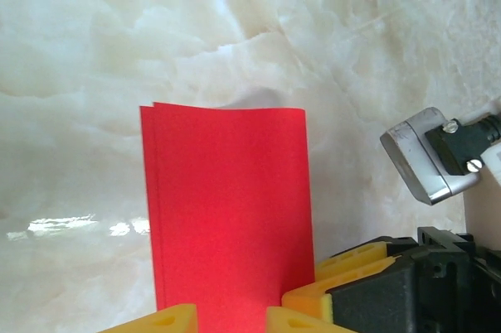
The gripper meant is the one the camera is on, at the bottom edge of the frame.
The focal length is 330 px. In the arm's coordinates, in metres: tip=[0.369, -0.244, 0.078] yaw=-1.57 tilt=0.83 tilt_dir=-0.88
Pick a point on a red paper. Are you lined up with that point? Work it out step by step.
Red paper: at (227, 171)
Where the gripper would land if lowered straight down: (139, 283)
Gap right in the image ≈ 0.042 m
Gap up in the image ≈ 0.052 m
Image right, in the arm's axes = (cos(yaw), sin(yaw)) = (cos(-1.57), sin(-1.57)) = (0.001, -1.000)
Image up, in the arm's axes = (-sin(yaw), cos(yaw)) = (1.000, 0.001)
Move = gap right × image right + gap up × image up = 0.042 × (0.001, -1.000) + 0.052 × (1.000, 0.001) = (0.052, -0.042) m
New position = tip + move = (0.369, -0.244) + (0.052, -0.042) = (0.421, -0.286) m
Distance to move = √(0.052² + (-0.042)²) = 0.067 m
Lined up (within 0.02 m)? 0.067 ≥ 0.02, so no
